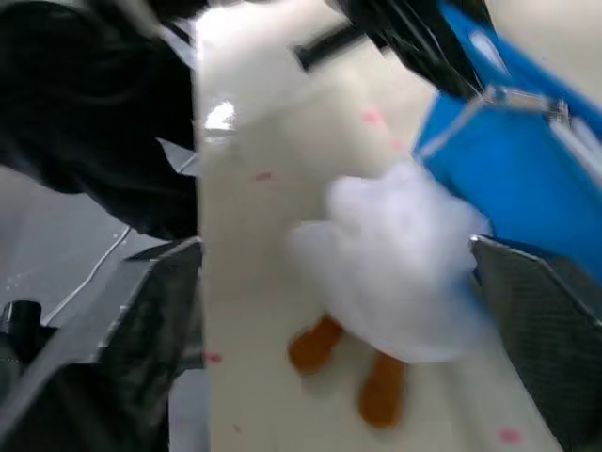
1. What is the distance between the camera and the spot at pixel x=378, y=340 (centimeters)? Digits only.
14
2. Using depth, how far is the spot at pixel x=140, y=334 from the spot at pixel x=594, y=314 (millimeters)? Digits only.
77
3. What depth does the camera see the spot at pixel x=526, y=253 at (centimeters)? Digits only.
8
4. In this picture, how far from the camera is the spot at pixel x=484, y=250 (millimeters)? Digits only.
93
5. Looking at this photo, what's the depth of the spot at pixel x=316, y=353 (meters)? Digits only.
0.17
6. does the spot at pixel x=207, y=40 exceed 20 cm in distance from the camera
Yes
